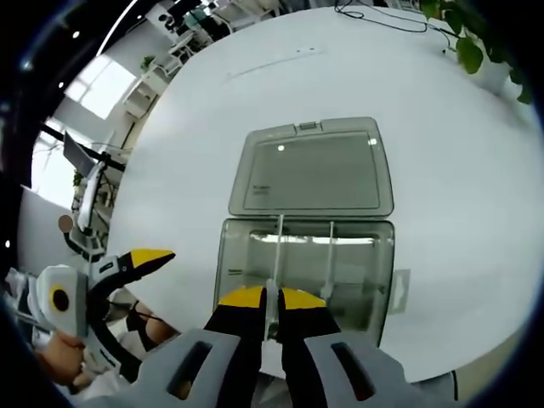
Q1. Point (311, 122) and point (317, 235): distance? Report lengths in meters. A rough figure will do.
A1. That's roughly 0.13 meters.

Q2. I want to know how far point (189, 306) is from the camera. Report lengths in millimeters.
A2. Maybe 228 millimeters.

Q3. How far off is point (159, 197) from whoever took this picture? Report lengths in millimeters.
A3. Depth: 335 millimeters.

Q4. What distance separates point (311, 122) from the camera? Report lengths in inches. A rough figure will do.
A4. Its depth is about 8 inches.

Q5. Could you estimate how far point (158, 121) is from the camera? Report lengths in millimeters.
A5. Roughly 500 millimeters from the viewpoint.

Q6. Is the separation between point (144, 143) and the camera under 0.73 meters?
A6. Yep

